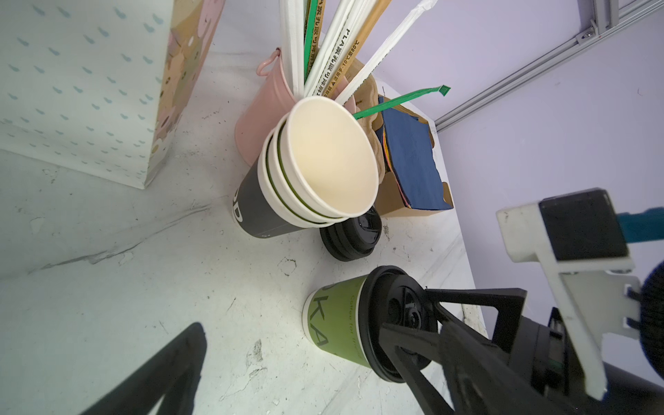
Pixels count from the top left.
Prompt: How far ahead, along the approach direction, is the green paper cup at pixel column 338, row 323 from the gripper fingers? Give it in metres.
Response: 0.084

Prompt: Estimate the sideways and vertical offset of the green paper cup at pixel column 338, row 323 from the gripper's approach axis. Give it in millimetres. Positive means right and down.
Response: (10, 102)

